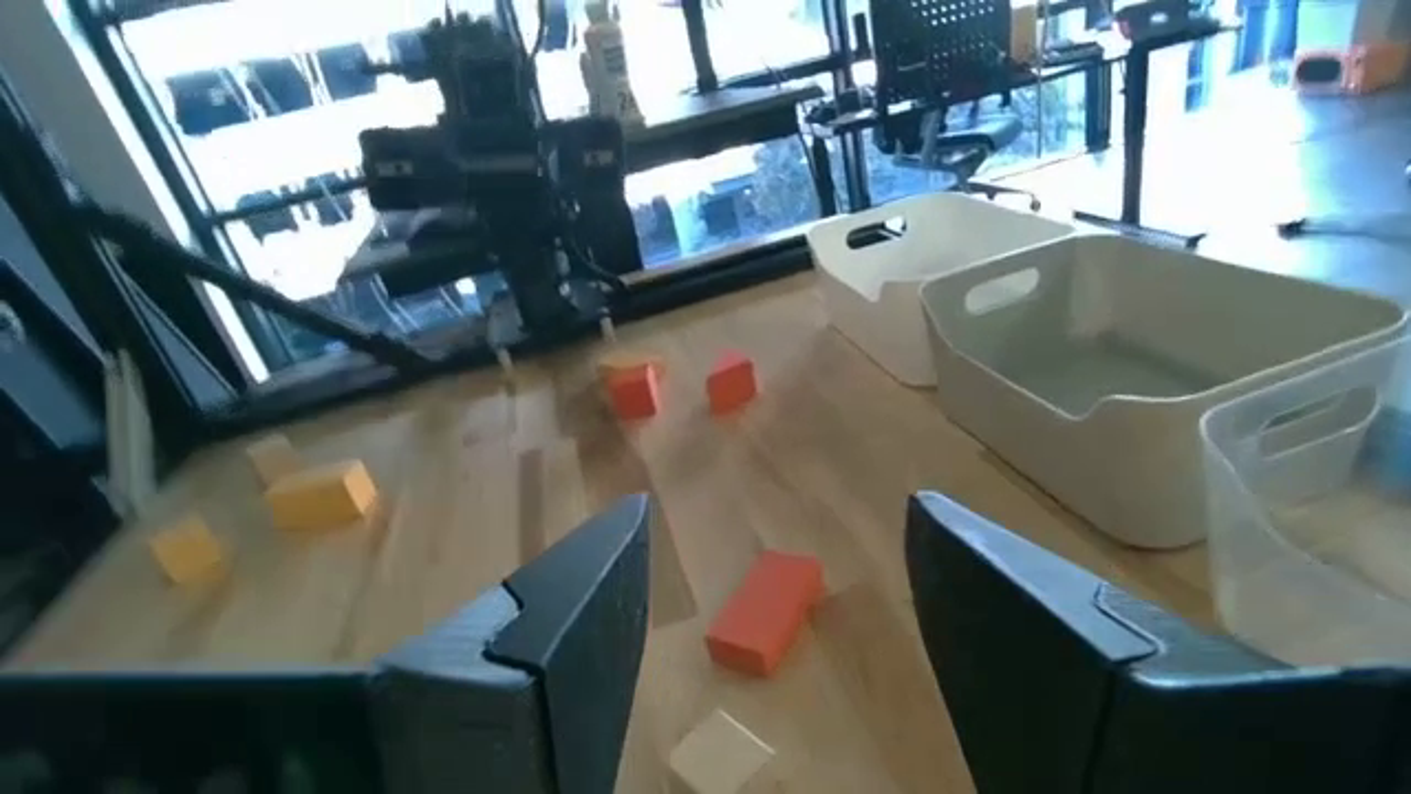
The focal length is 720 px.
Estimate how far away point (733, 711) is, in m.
0.29
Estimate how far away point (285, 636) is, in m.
0.39
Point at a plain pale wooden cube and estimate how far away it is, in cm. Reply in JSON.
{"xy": [722, 753], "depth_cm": 27.2}
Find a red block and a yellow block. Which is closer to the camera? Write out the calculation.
Red block: pixel (761, 618), depth ~ 31.2 cm
Yellow block: pixel (320, 497), depth ~ 49.4 cm
Depths: 31.2 < 49.4
Closer to the camera: red block
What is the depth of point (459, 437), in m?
0.59
